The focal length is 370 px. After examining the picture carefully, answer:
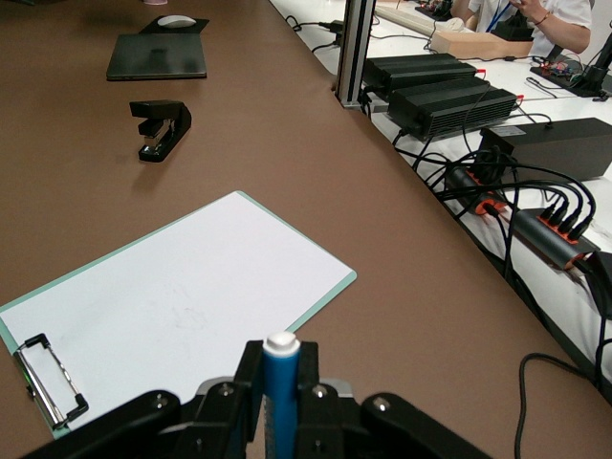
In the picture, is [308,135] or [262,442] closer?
[262,442]

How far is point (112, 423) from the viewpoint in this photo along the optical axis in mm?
102

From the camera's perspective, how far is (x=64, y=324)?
35.5 cm

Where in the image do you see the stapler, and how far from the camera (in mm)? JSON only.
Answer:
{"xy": [162, 128], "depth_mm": 587}

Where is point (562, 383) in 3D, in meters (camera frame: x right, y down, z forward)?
(0.243, 0.146, 0.350)

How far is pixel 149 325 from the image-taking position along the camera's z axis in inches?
14.21

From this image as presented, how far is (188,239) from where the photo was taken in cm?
45.4

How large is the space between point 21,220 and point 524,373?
0.60 m

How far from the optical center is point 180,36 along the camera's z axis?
1016 mm

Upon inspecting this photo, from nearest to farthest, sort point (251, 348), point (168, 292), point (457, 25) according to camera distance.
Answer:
point (251, 348)
point (168, 292)
point (457, 25)

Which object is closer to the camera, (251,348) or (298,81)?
(251,348)

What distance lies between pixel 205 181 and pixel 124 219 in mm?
126

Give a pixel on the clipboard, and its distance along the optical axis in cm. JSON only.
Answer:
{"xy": [173, 300], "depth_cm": 38.5}

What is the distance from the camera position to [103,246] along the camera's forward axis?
437mm

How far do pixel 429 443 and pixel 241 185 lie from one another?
487 mm

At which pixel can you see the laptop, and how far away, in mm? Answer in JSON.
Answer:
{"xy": [158, 56], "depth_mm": 893}

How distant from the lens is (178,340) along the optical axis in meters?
0.35

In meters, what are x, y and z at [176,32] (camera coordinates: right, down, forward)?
(-0.395, -0.598, 1.100)

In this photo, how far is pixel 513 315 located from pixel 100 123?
0.70 metres

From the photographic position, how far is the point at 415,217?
1.708 feet
